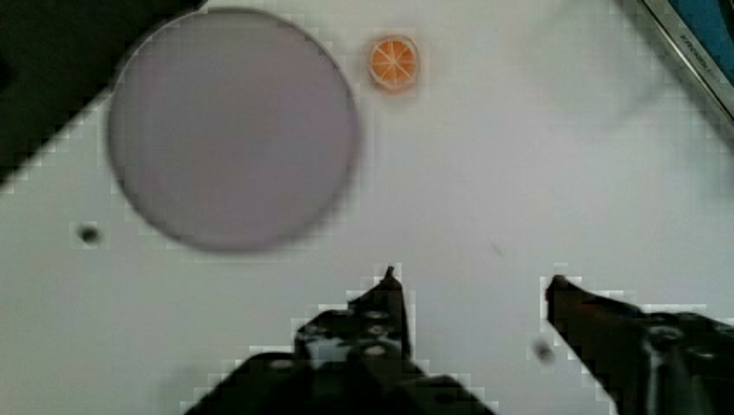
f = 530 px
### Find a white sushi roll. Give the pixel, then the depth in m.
white sushi roll not found

### Find out if the point at column 345, row 239 is farther than 1 meter from the camera
Answer yes or no.
no

### Locate the plate with one point.
column 232, row 130

